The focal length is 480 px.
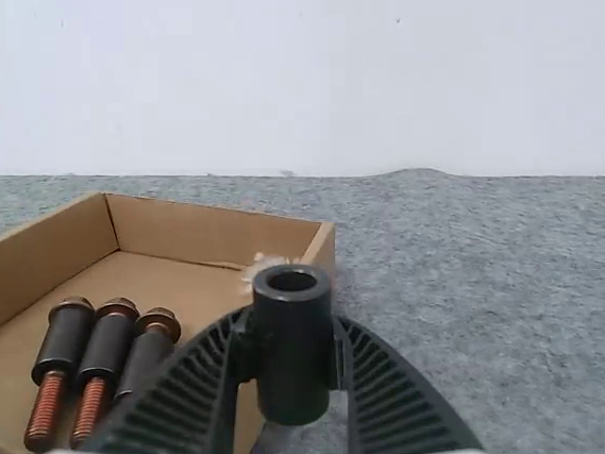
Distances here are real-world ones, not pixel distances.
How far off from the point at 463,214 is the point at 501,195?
58 millimetres

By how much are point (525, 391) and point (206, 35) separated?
1.113ft

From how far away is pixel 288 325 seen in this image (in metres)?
0.114

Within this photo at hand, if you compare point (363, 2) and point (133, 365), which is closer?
point (133, 365)

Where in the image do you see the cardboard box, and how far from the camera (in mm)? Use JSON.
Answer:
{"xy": [216, 233], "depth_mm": 280}

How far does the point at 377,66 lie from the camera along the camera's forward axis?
39.3 cm

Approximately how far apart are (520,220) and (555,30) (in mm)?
161

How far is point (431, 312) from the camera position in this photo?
249mm

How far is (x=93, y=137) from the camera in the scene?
43.0 centimetres

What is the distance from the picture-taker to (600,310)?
0.806 ft

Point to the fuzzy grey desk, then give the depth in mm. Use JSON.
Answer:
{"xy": [503, 286], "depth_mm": 268}

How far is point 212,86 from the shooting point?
1.333 feet

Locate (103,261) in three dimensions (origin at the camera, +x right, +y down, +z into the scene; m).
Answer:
(-0.121, 0.021, 0.297)

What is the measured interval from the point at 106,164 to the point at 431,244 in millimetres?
298

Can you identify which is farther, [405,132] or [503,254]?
[405,132]

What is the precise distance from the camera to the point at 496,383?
20.4 cm

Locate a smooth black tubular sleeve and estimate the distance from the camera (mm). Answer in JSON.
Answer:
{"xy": [290, 382], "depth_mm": 118}

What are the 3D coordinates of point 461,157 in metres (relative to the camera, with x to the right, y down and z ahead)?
(0.142, -0.062, 0.423)

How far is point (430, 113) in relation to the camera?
0.407 metres

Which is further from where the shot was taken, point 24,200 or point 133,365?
point 24,200
